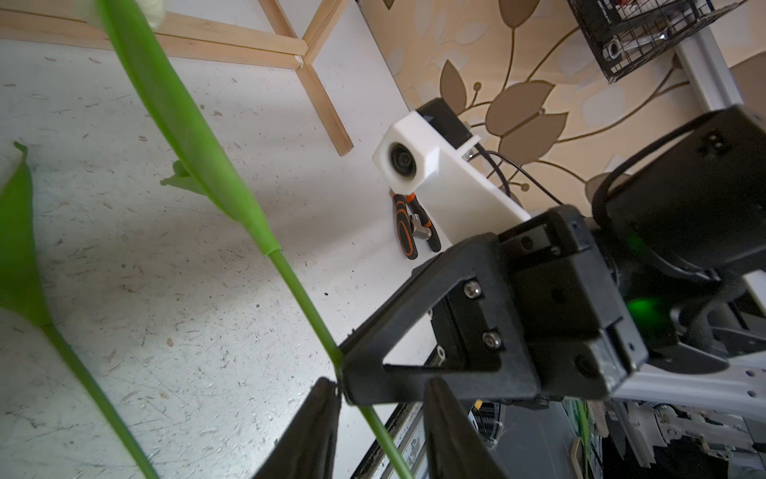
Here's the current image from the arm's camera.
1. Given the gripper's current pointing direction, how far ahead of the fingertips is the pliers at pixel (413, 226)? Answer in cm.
~32.8cm
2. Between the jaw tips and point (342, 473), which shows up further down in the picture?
point (342, 473)
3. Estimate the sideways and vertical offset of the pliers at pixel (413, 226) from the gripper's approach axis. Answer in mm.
50mm to the right, 90mm down
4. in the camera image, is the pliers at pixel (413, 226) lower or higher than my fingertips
higher
